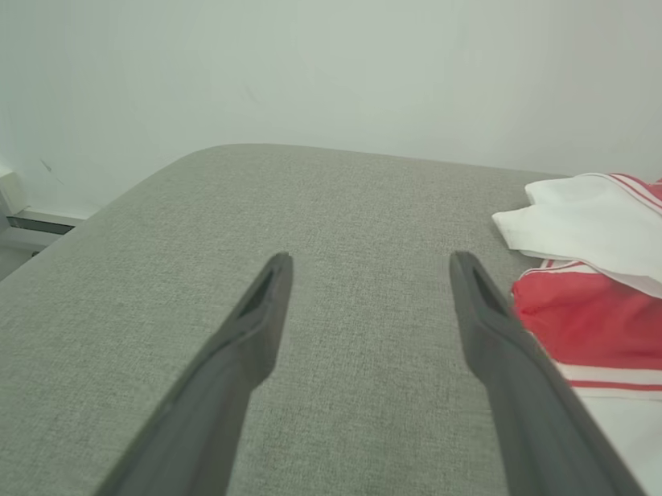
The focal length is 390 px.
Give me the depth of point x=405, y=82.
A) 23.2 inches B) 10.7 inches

A

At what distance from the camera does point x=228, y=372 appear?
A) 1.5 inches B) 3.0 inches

B

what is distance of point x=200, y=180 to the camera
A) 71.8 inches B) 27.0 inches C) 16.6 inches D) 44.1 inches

C

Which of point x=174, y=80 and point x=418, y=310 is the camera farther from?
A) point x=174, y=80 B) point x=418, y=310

A

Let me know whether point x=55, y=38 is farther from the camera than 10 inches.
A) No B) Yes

B

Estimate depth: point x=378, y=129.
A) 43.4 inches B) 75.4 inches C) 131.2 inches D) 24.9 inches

D

